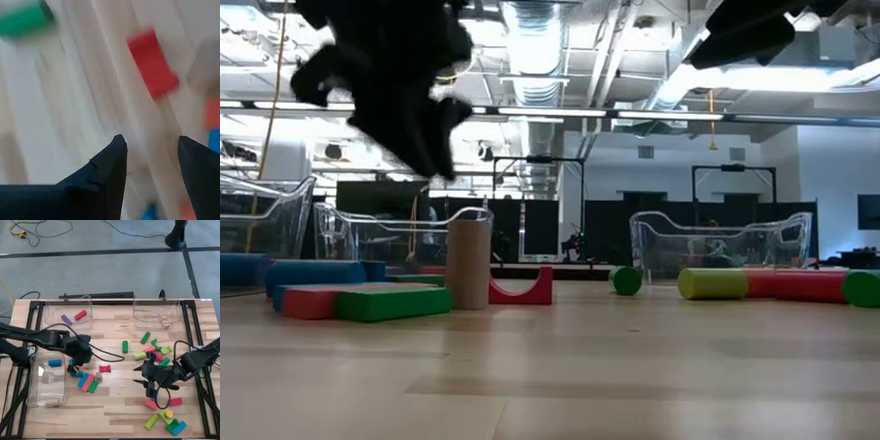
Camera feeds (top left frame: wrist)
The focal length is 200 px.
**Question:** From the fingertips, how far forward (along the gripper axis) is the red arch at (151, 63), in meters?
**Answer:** Around 0.115 meters forward.

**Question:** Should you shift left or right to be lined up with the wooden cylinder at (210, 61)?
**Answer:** Right, judging by the image.

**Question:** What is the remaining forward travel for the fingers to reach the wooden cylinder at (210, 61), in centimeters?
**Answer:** 5.7 centimeters or so.

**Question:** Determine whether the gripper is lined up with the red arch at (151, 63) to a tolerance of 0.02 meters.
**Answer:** no

